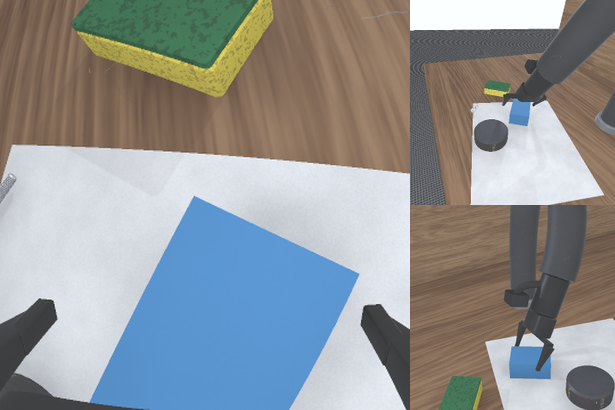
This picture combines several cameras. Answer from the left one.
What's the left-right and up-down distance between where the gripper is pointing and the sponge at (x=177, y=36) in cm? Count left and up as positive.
(2, 9)
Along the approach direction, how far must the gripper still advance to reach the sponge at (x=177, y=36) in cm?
6
